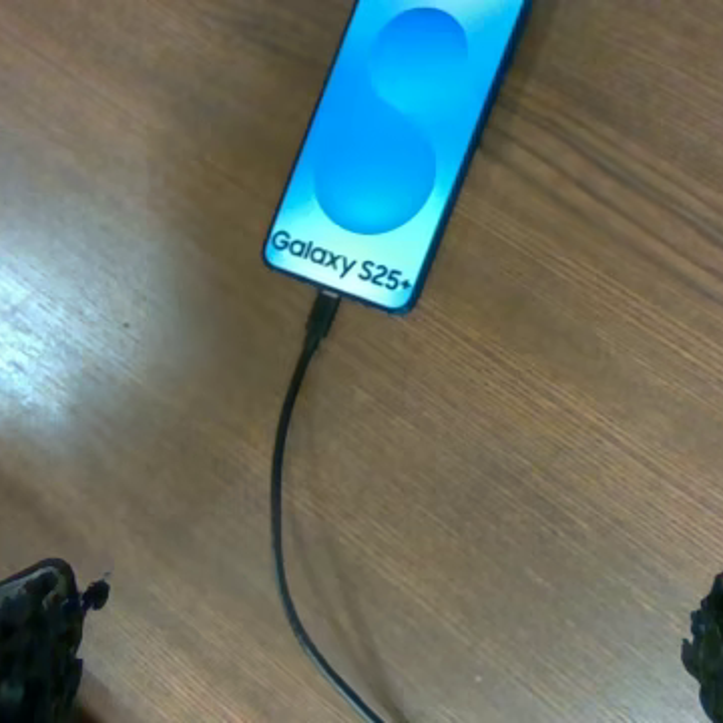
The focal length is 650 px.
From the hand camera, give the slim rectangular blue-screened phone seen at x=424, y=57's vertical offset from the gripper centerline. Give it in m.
up by 0.074 m

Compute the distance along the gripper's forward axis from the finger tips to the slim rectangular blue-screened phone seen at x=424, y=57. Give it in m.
~0.240 m

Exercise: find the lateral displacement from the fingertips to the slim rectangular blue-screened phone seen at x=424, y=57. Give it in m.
right by 0.010 m

